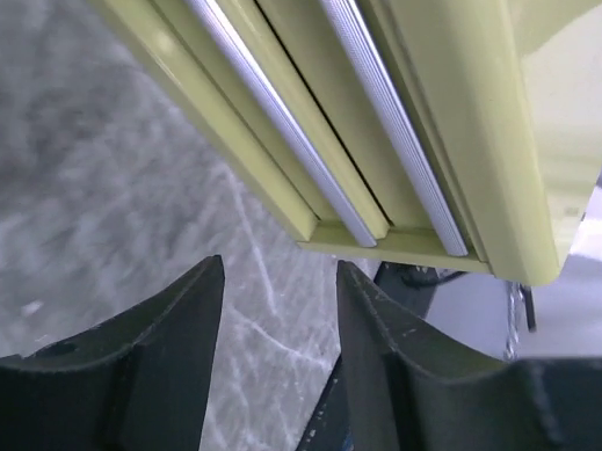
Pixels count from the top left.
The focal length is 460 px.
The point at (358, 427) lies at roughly 10.3 centimeters from the camera.
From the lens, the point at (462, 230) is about 25.1 centimeters away.
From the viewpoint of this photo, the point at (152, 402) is 8.1 centimeters away.
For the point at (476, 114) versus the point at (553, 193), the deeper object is the point at (553, 193).
